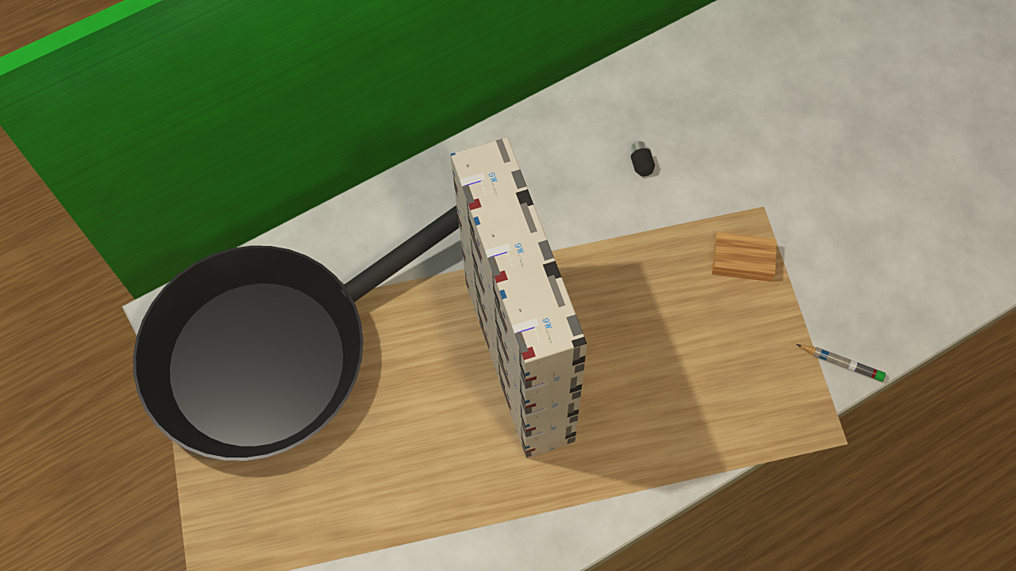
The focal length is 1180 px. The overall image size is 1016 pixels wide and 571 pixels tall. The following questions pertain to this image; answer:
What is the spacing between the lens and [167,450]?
2098 millimetres

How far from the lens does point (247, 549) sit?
119.3 centimetres

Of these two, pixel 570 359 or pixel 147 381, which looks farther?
pixel 147 381

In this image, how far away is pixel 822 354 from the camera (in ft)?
4.122

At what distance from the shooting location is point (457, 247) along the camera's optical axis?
132.6 centimetres

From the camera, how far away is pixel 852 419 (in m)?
2.100

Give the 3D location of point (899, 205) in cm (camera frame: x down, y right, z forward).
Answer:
(-9.1, 44.3, 133.9)

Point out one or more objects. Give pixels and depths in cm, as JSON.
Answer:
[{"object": "box", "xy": [519, 296], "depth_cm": 98.8}, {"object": "plug", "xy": [642, 159], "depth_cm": 134.2}]

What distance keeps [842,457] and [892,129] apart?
85.6cm

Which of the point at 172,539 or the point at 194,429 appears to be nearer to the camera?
the point at 194,429

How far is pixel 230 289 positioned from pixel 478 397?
0.990 ft

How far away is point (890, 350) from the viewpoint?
1268 mm

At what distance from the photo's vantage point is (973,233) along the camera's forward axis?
1323 mm

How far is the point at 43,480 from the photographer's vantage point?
2079mm

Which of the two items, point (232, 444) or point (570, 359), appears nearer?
point (570, 359)

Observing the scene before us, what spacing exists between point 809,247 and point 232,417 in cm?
65.5

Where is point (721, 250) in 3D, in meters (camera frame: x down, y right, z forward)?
(-0.039, 0.234, 1.295)

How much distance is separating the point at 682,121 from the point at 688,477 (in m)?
0.426
